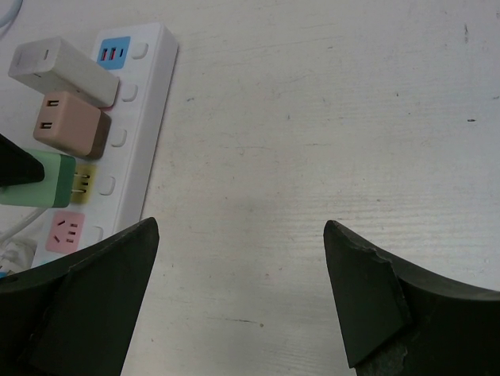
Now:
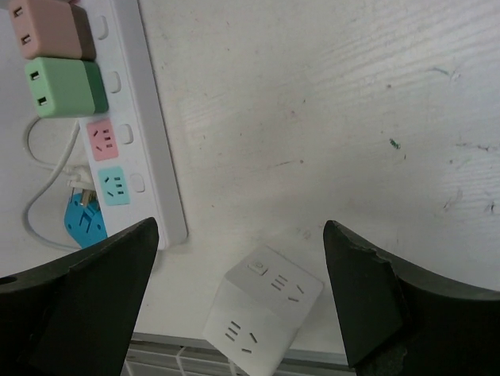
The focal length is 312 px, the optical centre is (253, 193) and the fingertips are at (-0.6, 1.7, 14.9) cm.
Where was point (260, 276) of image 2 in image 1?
out of view
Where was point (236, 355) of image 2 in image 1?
out of view
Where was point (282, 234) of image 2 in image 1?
out of view
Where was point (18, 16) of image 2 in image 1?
[51, 106]
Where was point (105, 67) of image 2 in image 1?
[105, 169]
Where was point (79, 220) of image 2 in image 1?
out of view
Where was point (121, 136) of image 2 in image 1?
[88, 237]
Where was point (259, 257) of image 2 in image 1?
out of view
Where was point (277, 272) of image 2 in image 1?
out of view
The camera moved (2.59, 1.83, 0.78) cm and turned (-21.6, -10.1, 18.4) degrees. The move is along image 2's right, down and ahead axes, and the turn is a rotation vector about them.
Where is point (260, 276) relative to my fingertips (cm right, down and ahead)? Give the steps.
In image 1: out of view, so can't triangulate
Depth by eye ≈ 21.6 cm
Right of the camera = (x - centre x) × depth / focal length = (260 - 253) × 21.6 / 312 = 0.5 cm
Down from the camera = (y - centre y) × depth / focal length = (276 - 193) × 21.6 / 312 = 5.7 cm
From the fingertips = (right, down, depth) - fingertips = (0.5, 5.7, 21.6) - (-0.6, 1.7, 14.9) = (1.1, 4.0, 6.7) cm
Between the fingers? no
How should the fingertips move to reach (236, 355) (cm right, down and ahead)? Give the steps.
In image 1: out of view, so can't triangulate
Depth by eye ≈ 21.3 cm
Right of the camera ≈ -1.1 cm
Down from the camera ≈ 11.2 cm
From the fingertips = (right, down, depth) - fingertips = (-1.1, 11.2, 21.3) - (-0.6, 1.7, 14.9) = (-0.5, 9.5, 6.4) cm
Between the fingers? no
